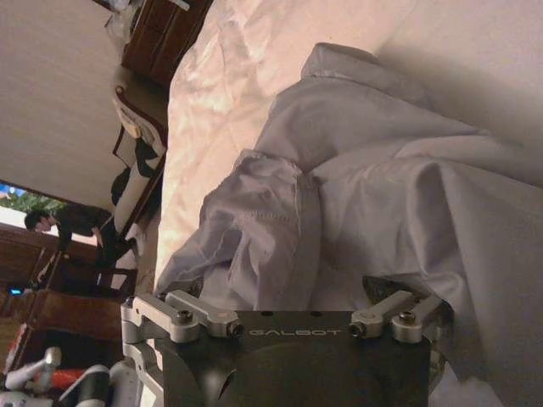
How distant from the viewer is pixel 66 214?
359.7cm

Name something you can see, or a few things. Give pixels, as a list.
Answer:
- clothes (356,170)

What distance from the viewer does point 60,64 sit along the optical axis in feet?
10.473

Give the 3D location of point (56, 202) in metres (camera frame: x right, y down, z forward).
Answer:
(-2.776, -0.050, 4.328)

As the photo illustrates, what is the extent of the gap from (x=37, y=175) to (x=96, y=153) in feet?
2.588

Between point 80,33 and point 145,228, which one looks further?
point 145,228

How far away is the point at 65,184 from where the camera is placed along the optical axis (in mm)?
4116

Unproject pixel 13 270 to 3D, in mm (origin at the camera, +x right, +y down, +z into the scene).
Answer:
(-3253, 831, 4203)

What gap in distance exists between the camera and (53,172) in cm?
396.8

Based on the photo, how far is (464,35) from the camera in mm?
287

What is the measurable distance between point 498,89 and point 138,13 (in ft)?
10.012

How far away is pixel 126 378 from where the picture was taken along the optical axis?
7.177 feet

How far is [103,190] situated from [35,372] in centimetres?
266.2

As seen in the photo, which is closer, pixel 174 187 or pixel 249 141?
pixel 249 141

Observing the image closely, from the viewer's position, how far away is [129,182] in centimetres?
350.3

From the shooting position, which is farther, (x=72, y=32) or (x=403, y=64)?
(x=72, y=32)

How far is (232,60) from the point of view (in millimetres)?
834

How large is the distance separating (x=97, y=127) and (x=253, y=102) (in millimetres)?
3676
